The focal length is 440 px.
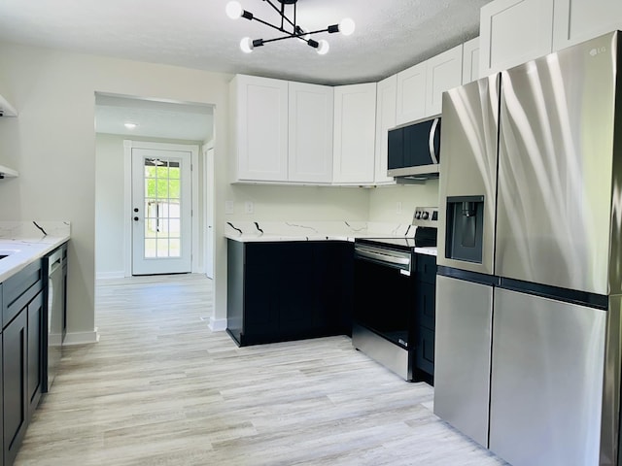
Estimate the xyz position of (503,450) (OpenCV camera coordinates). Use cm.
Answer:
(84, 95, 191)

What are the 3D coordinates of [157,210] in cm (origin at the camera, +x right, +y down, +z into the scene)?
(-244, -36, 698)

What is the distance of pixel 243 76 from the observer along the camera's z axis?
3721 mm

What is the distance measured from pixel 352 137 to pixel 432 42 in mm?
1093

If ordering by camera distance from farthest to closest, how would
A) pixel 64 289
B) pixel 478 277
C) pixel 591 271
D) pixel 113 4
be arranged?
pixel 64 289 > pixel 113 4 > pixel 478 277 > pixel 591 271

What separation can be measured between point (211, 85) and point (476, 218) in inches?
108

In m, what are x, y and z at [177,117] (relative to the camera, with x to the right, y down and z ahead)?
(-1.66, -1.43, 5.43)

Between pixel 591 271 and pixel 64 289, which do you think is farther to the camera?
pixel 64 289

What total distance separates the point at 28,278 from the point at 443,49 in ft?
10.1

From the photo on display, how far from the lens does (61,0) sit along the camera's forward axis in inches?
101

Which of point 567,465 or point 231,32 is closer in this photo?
point 567,465

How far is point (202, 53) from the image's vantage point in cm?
342

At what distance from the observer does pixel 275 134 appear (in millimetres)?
3811

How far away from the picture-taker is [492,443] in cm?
197

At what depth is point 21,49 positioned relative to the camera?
332 centimetres

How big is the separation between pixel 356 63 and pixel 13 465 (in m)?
3.38

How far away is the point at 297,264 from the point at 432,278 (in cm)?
128

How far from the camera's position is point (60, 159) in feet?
11.4

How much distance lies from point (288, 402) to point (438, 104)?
7.40ft

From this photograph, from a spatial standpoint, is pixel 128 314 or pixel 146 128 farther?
pixel 146 128

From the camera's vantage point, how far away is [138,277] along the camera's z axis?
6.81 m

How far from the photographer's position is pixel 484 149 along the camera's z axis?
78.2 inches

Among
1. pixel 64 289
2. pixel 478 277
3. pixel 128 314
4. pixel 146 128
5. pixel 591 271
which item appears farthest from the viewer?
pixel 146 128
